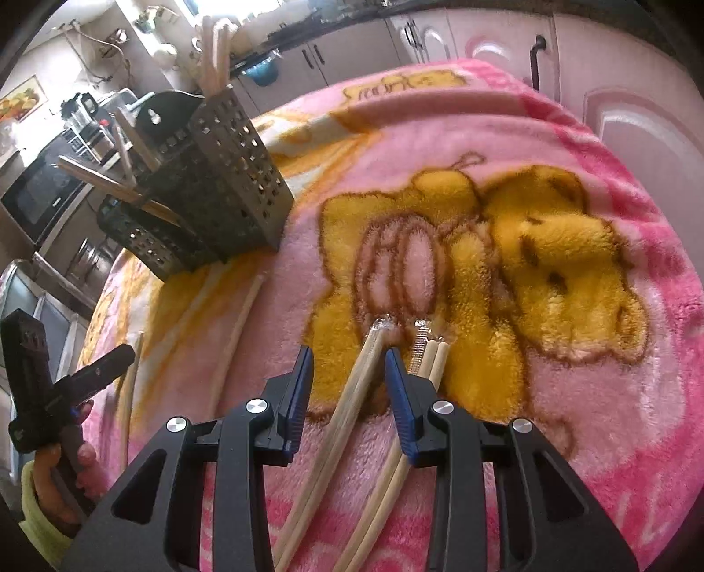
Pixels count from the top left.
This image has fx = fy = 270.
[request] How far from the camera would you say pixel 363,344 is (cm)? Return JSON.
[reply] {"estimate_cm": 13.8}
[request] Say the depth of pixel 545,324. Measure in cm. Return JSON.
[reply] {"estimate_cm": 10.7}
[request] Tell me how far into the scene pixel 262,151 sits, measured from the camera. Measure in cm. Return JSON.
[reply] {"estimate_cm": 19.3}
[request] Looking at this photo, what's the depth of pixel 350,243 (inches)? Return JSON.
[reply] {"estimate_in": 7.1}
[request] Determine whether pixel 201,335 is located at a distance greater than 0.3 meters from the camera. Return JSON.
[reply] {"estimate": false}
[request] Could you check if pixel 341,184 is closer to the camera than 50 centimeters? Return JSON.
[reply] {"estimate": true}
